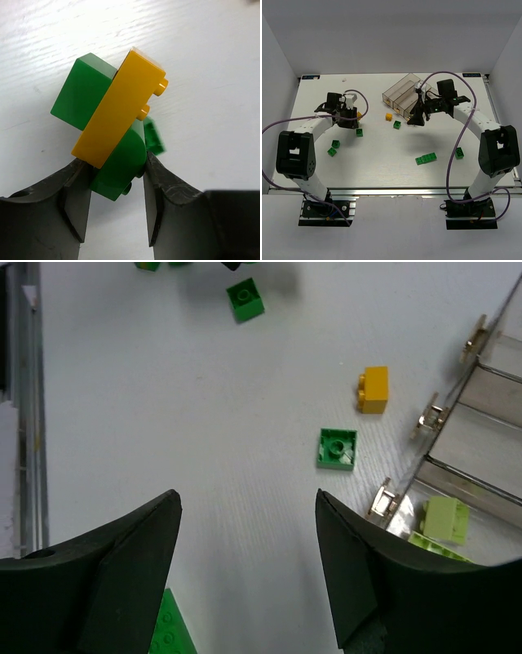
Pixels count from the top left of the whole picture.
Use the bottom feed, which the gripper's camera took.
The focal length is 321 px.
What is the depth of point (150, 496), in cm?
33.1
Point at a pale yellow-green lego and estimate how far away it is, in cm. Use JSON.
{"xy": [446, 520], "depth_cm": 23.1}
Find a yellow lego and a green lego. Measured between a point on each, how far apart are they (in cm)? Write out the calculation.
Yellow lego: at (374, 389), depth ≈ 27.2 cm
Green lego: at (337, 449), depth ≈ 28.7 cm
Difference in the image plane ≈ 5.8 cm
Depth difference = 28.7 − 27.2 = 1.5 cm
Distance = √(difference in the image plane² + depth difference²) = √(5.8² + 1.5²) = 6.0 cm
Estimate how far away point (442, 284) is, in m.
0.314
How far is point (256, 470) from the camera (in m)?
0.312
